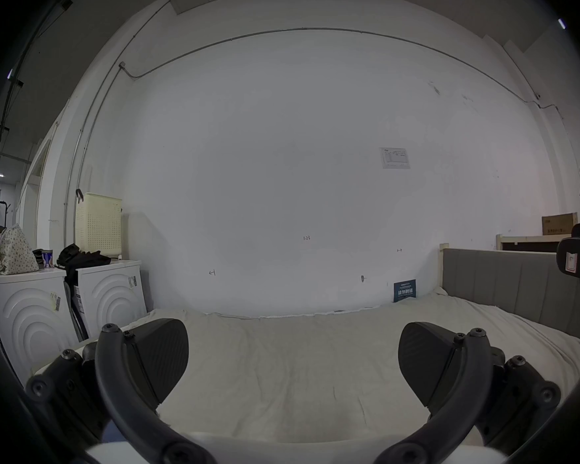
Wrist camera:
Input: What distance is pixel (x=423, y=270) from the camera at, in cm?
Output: I'd say 107 cm.
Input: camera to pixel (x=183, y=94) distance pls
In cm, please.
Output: 125 cm from the camera.
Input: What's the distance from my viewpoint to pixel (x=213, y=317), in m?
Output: Estimated at 1.00 m.
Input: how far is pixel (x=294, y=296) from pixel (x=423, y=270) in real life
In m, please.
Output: Best guess: 0.90 m.
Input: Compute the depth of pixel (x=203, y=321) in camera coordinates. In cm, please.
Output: Around 93 cm.
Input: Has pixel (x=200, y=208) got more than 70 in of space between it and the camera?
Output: Nope.
